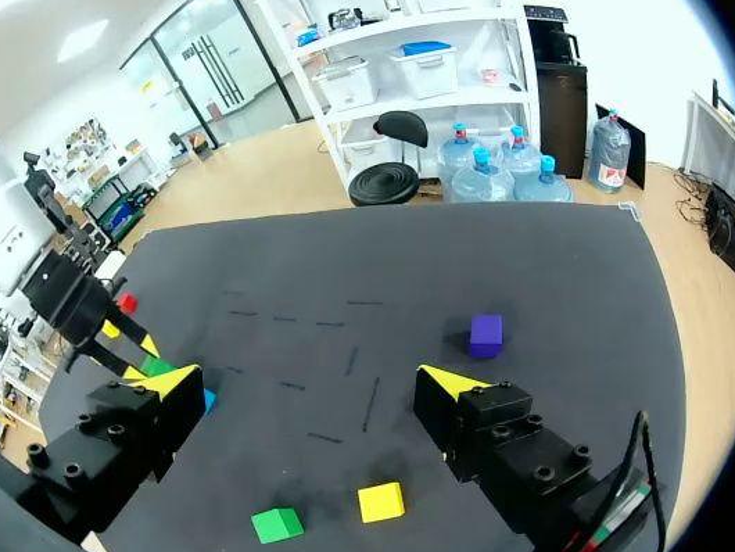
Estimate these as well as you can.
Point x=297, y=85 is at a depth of 9.1 feet.
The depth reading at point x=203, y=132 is 11.2 feet.
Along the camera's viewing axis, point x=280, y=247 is 1.5 feet out.
